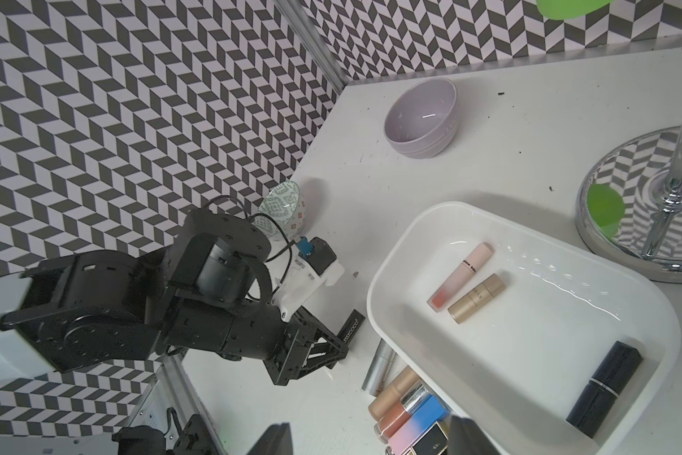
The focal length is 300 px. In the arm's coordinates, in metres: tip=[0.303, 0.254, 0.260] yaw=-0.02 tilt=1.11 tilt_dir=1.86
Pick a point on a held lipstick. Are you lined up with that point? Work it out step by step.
Held lipstick: at (352, 325)
Where the gripper would land if lowered straight down: (502, 453)
Error right in the image ≈ -0.154 m
Error up in the image ≈ 0.140 m
Image right, in the arm's axes = (cos(yaw), sin(yaw)) = (cos(-0.02), sin(-0.02)) = (1.000, -0.020)
Image up, in the arm's axes = (-sin(yaw), cos(yaw)) = (0.020, 1.000)
Move = error right × image right + error up × image up = -0.154 × (1.000, -0.020) + 0.140 × (0.020, 1.000) = (-0.151, 0.143) m
Target = tip + move = (0.303, 0.254) + (-0.151, 0.143) = (0.152, 0.397) m
Length of the move = √((-0.151)² + 0.143²) = 0.208 m
Lined up (within 0.02 m)? 0.208 ≥ 0.02, so no
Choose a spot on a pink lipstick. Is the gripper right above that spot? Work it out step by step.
Pink lipstick: at (460, 277)
Where the gripper would land if lowered straight down: (502, 453)
Error right in the image ≈ -0.002 m
Error up in the image ≈ 0.163 m
Image right, in the arm's axes = (cos(yaw), sin(yaw)) = (cos(-0.02), sin(-0.02)) = (1.000, -0.020)
Image up, in the arm's axes = (-sin(yaw), cos(yaw)) = (0.020, 1.000)
Move = error right × image right + error up × image up = -0.002 × (1.000, -0.020) + 0.163 × (0.020, 1.000) = (0.001, 0.163) m
Target = tip + move = (0.303, 0.254) + (0.001, 0.163) = (0.304, 0.417) m
Length of the move = √(0.001² + 0.163²) = 0.163 m
Lined up (within 0.02 m)? 0.163 ≥ 0.02, so no
